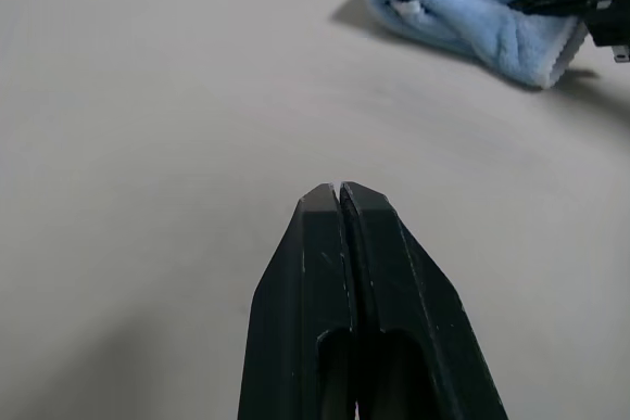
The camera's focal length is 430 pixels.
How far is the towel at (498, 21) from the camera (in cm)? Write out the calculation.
True span ≈ 16.2 cm
Edge pixels: (369, 4), (586, 34)
Span in the image = √((586 − 369)² + (34 − 4)²) = 219 px
Depth = focal length × true span ÷ span in the image = 430 × 16.2 ÷ 219 = 31.8 cm
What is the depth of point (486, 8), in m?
0.323
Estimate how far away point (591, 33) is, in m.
0.298
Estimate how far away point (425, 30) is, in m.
0.331
